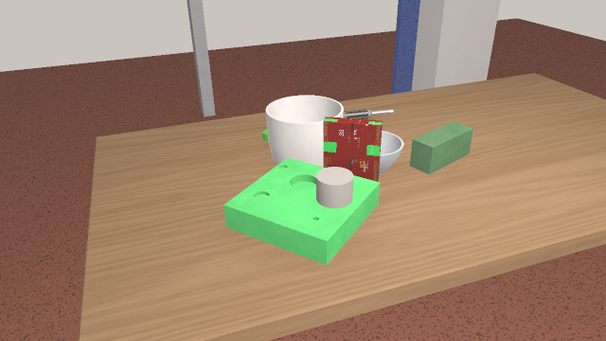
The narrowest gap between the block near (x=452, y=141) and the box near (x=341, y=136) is 3 inches.
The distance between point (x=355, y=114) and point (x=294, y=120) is 6 inches.
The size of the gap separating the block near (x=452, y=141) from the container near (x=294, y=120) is 5 inches.
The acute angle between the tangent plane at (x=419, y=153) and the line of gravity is 0 deg.
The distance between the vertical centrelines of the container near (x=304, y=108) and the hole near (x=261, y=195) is 8 inches.
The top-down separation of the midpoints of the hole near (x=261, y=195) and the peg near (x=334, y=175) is 4 inches.
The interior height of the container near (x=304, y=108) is 3 inches.
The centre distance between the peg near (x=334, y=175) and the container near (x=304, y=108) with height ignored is 8 inches.
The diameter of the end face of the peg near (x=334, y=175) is 2 inches.
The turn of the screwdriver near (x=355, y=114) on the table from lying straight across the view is 13 deg.
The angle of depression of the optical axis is 29 deg.
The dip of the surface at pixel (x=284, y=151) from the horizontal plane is 85 deg.
